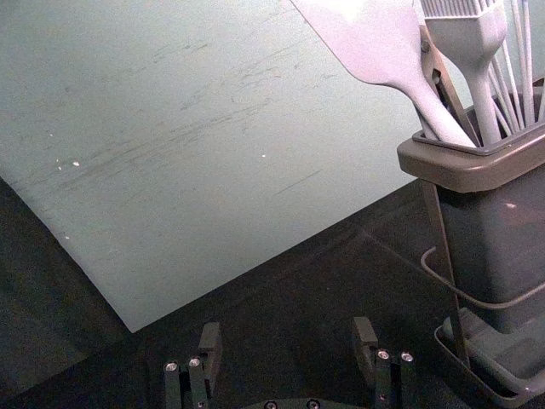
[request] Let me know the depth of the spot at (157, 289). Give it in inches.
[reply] Approximately 28.1 inches.
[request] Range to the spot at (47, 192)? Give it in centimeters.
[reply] Looks like 58.8 centimeters.
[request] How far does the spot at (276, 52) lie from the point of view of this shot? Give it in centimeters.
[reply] Depth: 64.3 centimeters.
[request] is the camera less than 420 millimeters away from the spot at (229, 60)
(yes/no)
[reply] no
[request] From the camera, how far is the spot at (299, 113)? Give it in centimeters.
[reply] I'd estimate 69.7 centimeters.
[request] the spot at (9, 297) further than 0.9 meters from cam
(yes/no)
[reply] no
